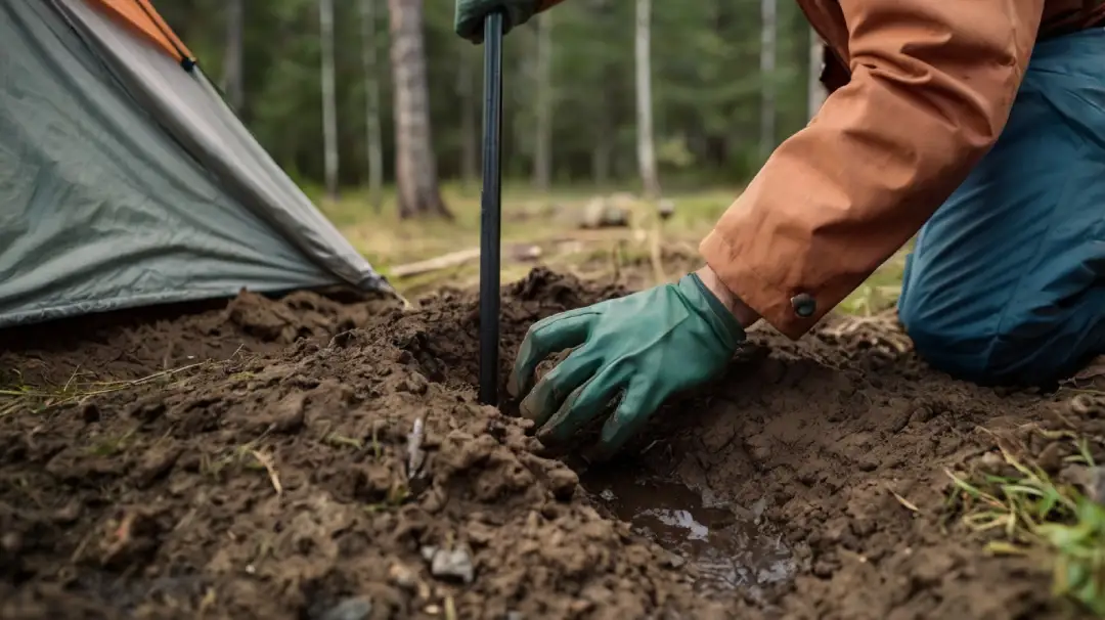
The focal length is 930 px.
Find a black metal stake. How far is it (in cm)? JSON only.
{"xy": [489, 215], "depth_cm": 83.6}
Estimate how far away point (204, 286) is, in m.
1.027
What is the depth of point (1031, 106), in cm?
84.6
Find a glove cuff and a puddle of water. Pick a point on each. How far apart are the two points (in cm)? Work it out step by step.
Glove cuff: pixel (715, 312), depth ≈ 77.9 cm
Puddle of water: pixel (699, 529), depth ≈ 73.4 cm
Offset across the image ≈ 17.3 cm
Depth offset = 77.9 - 73.4 = 4.5 cm
Distance = √(offset across the image² + depth offset²) = √(17.3² + 4.5²) = 17.9 cm
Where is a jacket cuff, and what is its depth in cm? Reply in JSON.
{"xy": [761, 290], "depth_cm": 75.5}
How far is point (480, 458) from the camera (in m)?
0.637
